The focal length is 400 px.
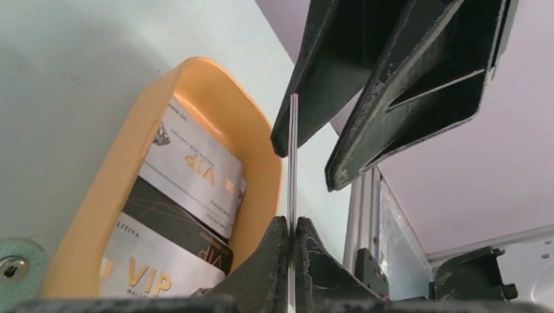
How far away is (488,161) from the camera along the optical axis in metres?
0.607

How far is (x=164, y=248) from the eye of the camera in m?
0.209

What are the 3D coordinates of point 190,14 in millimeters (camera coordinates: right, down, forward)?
(-71, -117, 342)

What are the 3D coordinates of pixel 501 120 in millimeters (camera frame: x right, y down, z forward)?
(322, -53, 563)

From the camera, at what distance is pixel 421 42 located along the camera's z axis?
0.455ft

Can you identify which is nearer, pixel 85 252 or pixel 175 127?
pixel 85 252

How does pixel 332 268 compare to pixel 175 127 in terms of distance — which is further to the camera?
pixel 175 127

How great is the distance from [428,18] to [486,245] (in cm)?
68.4

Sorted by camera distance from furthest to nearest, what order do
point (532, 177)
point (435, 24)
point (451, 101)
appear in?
point (532, 177), point (451, 101), point (435, 24)

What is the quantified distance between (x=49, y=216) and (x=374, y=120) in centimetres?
14.7

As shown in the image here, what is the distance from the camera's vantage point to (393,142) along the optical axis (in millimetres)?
170

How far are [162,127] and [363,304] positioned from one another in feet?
0.732

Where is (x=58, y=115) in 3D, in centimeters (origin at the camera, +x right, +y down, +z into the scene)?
(-10.8, -2.0, 20.5)

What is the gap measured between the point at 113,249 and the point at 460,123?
167 millimetres

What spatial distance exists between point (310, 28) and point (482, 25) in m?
0.068

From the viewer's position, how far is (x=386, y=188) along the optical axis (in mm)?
643

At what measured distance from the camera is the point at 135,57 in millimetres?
267

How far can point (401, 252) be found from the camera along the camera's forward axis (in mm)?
597

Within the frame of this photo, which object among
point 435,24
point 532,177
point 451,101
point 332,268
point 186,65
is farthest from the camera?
point 532,177

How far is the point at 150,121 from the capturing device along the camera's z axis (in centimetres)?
20.1

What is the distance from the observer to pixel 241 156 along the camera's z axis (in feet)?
0.981

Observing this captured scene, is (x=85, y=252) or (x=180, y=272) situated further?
(x=180, y=272)

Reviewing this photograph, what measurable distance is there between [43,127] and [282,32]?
0.391 meters
